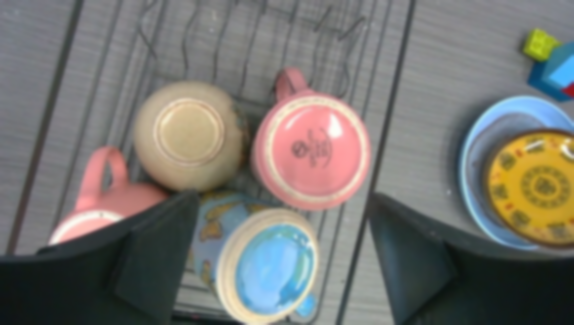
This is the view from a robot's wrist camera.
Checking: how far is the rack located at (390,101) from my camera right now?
Around 372 millimeters.
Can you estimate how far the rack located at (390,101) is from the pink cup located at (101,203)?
Around 330 millimeters.
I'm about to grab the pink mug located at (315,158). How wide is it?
Around 85 millimeters.
